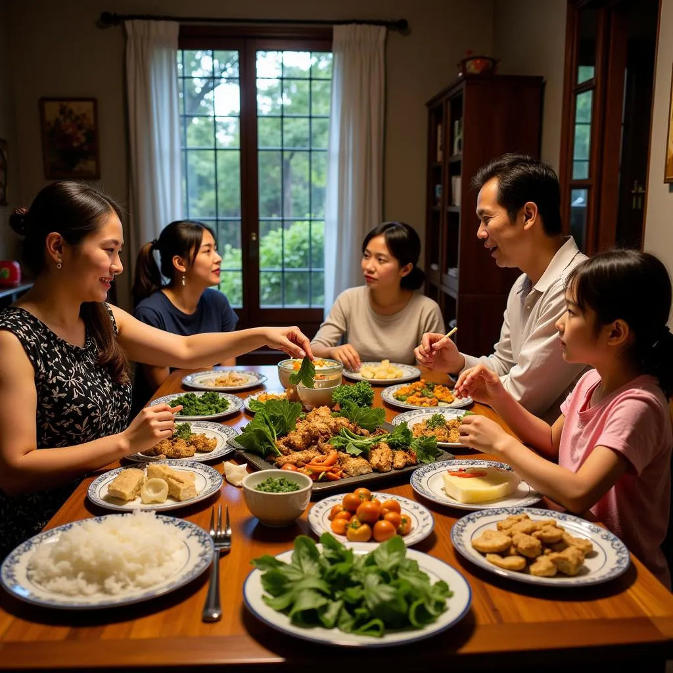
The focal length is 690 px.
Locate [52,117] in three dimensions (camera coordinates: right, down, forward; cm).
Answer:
(-212, -163, 514)

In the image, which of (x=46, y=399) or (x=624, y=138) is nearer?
(x=46, y=399)

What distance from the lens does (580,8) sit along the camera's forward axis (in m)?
3.56

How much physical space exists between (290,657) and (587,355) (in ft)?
3.07

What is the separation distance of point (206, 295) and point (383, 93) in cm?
266

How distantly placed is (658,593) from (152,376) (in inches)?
80.1

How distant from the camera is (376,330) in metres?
3.20

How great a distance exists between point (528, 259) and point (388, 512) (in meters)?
1.33

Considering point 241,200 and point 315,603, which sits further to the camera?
point 241,200

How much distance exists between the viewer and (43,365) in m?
1.66

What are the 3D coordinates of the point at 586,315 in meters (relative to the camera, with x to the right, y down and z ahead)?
(0.53, -0.05, 1.48)

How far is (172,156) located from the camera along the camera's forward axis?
17.0ft

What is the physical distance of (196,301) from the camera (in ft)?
10.5

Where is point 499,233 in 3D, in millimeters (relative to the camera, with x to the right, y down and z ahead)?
(540, -340, 2279)

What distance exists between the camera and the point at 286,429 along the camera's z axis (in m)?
1.67

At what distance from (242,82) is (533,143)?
7.56 feet

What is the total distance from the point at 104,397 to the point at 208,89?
398 cm

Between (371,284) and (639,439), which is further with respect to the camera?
(371,284)

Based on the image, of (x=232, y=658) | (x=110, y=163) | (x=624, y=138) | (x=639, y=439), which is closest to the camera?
(x=232, y=658)

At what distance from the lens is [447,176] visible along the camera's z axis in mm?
4703

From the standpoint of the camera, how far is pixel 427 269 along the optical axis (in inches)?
214

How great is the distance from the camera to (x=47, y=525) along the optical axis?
1281mm

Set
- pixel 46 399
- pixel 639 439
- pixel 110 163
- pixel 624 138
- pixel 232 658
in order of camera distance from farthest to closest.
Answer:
pixel 110 163 → pixel 624 138 → pixel 46 399 → pixel 639 439 → pixel 232 658
